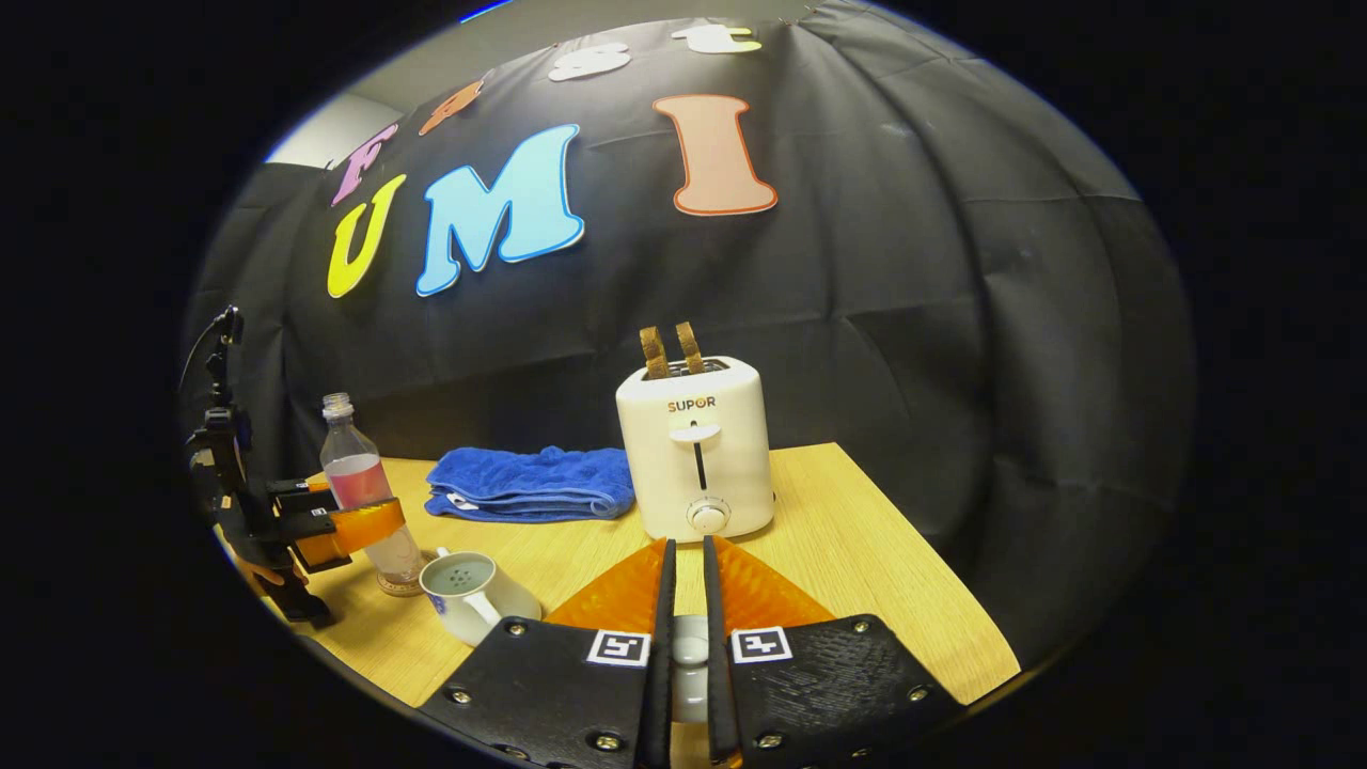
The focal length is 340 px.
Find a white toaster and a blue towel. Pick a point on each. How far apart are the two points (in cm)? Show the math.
White toaster: pixel (695, 430), depth ≈ 25.2 cm
Blue towel: pixel (558, 484), depth ≈ 36.7 cm
Gap in the image plane ≈ 18.0 cm
Depth gap = 36.7 - 25.2 = 11.5 cm
Total distance = sqrt(gap in the image plane^2 + depth gap^2) = sqrt(18.0^2 + 11.5^2) = 21.4 cm
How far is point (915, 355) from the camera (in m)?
0.425
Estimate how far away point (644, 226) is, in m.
0.439
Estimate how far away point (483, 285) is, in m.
0.457
